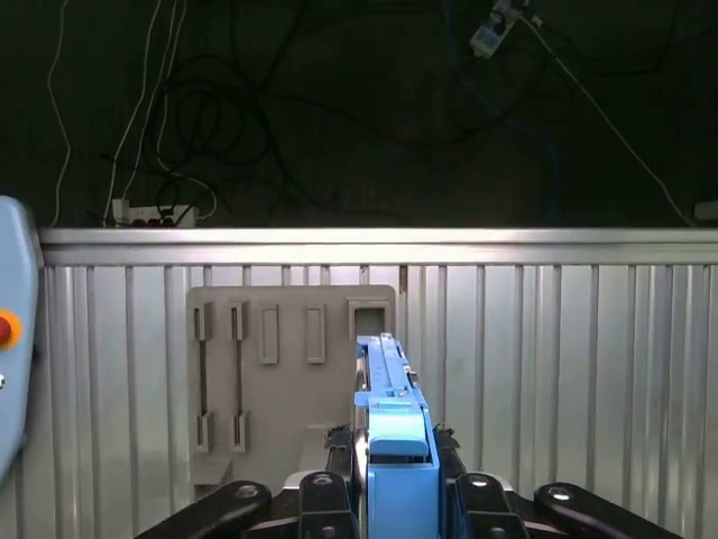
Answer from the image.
- the depth at the ribbed metal table at (561, 372)?
A) 0.46 meters
B) 0.98 meters
C) 0.21 meters
- A)
- Is the camera closer to the disk at (361, 440) than to the grey slotted fixture at (282, 359)?
A) No
B) Yes
- B)
- Judge whether point (599, 101) lies more than 3 meters away from the camera.
A) No
B) Yes
- A)
- does point (296, 203) sit further than 0.6 meters away from the lens
A) Yes
B) No
- A)
- how far away is the disk at (361, 440) from the grey slotted fixture at (282, 359)
A) 0.31 meters
B) 0.64 meters
C) 1.31 meters
- A)
- Distance between point (631, 104) and the ribbed metal table at (561, 372) please
A) 1.17 meters
B) 1.92 meters
- A)
